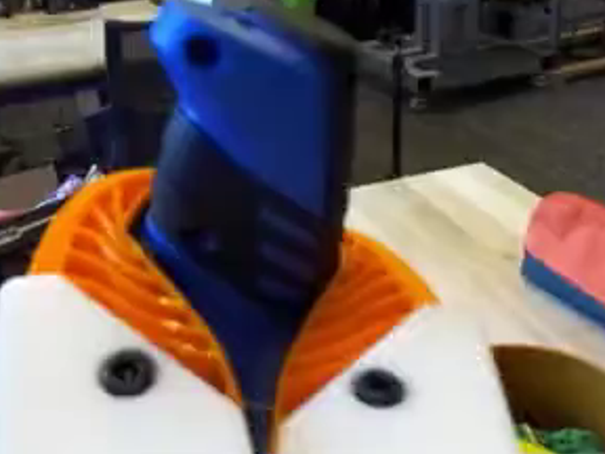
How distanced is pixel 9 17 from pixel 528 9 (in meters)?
3.054

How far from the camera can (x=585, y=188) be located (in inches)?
125.57

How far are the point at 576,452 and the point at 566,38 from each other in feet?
15.135

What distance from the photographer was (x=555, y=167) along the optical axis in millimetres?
3397

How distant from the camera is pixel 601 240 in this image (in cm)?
74.6

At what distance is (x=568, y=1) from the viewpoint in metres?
4.696

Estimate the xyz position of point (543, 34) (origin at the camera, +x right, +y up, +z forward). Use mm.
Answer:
(1431, 1154, 4630)

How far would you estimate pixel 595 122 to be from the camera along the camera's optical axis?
385.9 cm

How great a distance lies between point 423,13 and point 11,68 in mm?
2692

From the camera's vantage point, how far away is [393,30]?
471.7cm

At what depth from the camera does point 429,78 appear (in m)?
4.147

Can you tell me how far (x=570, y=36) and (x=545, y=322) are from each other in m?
4.370

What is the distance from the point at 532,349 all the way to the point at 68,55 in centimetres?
208.6

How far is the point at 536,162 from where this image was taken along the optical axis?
3.427m

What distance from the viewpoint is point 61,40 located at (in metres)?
2.513

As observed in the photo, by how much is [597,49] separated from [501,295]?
14.401ft

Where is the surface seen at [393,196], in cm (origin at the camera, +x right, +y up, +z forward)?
(11.9, 4.1, 102.4)

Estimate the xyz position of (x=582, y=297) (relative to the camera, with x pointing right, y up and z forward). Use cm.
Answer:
(26.7, -6.6, 76.2)
